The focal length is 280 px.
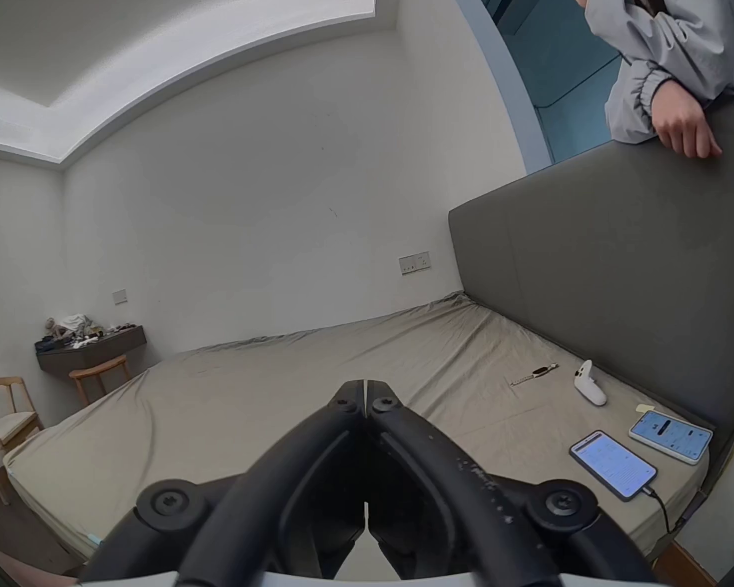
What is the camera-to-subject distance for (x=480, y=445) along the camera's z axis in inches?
18.67

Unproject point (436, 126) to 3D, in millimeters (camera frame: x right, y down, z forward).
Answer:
(392, -920, 1361)

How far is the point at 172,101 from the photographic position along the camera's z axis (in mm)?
1436

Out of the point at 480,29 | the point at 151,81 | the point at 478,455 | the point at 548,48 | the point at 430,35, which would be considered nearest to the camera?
the point at 478,455

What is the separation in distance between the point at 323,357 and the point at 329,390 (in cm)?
32.8

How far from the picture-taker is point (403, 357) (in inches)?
39.30

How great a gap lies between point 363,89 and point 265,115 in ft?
2.108

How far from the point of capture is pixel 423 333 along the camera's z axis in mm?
1179

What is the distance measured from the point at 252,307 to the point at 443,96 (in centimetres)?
160.2

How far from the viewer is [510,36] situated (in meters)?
3.795

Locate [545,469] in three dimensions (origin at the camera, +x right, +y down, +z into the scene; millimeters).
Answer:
(289, 302, 355)

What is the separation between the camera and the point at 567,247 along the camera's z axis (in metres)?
0.557

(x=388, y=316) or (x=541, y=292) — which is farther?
(x=388, y=316)

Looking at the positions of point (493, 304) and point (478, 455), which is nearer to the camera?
point (478, 455)

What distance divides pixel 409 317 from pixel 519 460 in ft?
3.529

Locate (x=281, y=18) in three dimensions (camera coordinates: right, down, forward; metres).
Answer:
(-0.607, -1.854, 1.250)

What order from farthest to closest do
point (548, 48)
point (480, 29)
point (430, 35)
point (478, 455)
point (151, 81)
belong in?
point (548, 48)
point (151, 81)
point (430, 35)
point (480, 29)
point (478, 455)

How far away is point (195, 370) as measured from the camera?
129.0cm

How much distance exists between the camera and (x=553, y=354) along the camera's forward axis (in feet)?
2.230

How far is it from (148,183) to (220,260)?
2.835ft

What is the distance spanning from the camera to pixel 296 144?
1505mm

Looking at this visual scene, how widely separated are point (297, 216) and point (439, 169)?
0.881m
